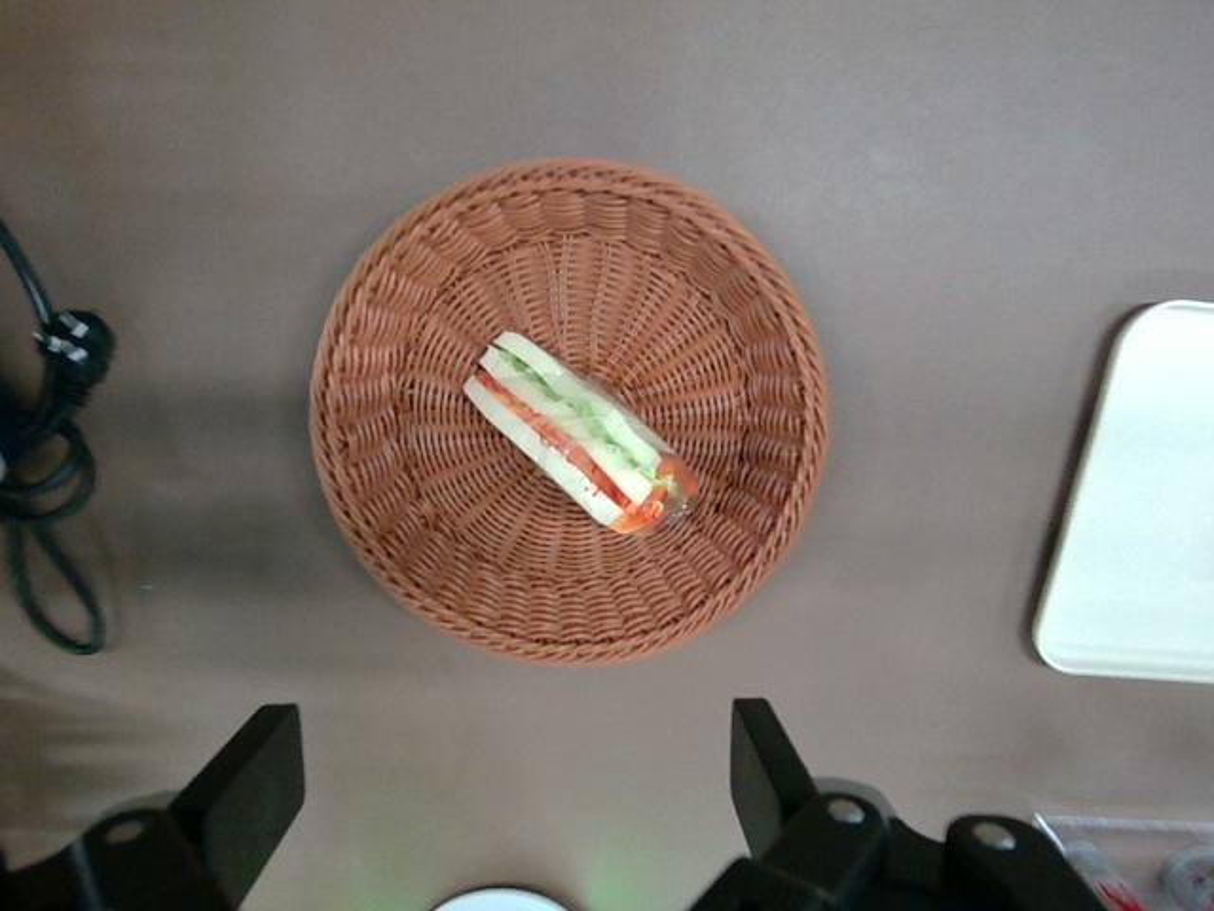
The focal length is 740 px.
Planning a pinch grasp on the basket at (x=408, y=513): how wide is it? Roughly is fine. approx. 291 millimetres
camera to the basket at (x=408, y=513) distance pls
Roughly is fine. approx. 459 millimetres
